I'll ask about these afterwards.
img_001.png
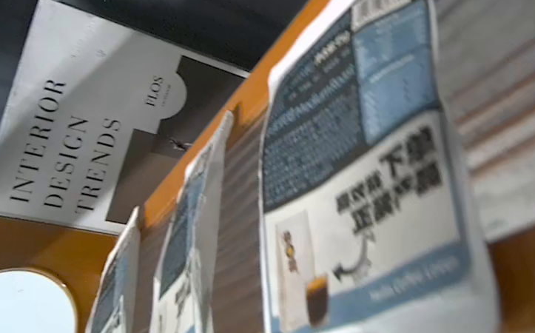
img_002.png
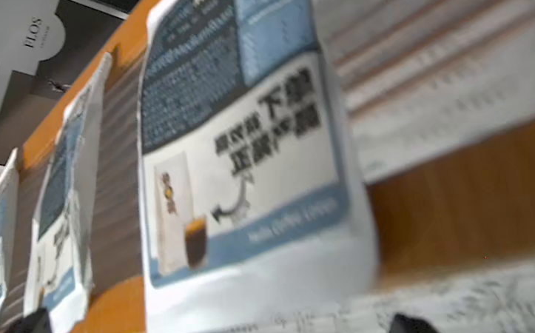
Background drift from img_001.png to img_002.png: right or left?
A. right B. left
B
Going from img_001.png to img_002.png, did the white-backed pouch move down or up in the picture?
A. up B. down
A
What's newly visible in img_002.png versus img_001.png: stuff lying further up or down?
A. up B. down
B
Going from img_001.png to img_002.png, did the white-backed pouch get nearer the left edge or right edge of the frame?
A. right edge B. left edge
B
